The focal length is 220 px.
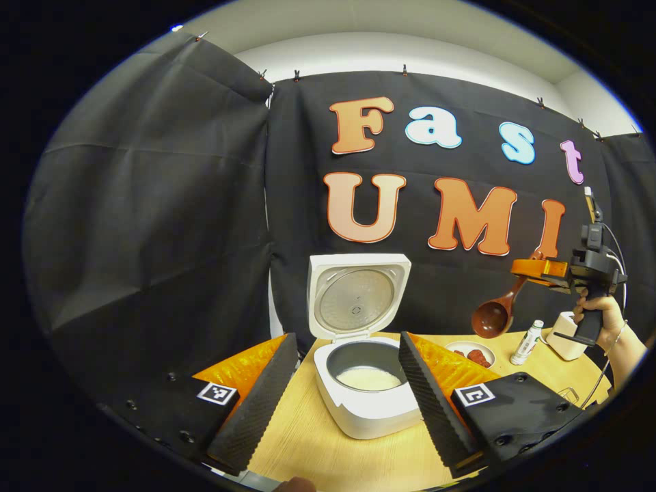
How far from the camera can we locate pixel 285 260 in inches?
37.90

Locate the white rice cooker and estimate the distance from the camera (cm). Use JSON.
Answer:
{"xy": [365, 383], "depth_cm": 44.8}

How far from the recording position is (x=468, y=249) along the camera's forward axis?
705 millimetres

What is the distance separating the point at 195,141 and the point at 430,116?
2.874 feet

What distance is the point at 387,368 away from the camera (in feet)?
1.56

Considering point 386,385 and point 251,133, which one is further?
point 251,133

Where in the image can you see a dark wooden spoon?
(495, 316)

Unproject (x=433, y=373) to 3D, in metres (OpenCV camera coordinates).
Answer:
(0.052, 0.075, 0.084)

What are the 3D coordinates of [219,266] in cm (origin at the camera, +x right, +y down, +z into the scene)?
(-37.8, 8.0, 68.6)

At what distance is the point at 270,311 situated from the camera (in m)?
1.03

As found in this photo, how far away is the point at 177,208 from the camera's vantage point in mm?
504

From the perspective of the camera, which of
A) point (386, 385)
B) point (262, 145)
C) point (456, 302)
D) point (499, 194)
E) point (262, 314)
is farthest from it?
point (262, 314)

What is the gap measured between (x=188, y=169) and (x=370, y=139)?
670mm

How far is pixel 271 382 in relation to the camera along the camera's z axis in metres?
0.09

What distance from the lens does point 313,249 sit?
940 millimetres

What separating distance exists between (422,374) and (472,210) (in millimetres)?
797

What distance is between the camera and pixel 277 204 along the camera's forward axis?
90.7cm

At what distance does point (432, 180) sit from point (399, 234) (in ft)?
0.88

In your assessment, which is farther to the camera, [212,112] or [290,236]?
[290,236]
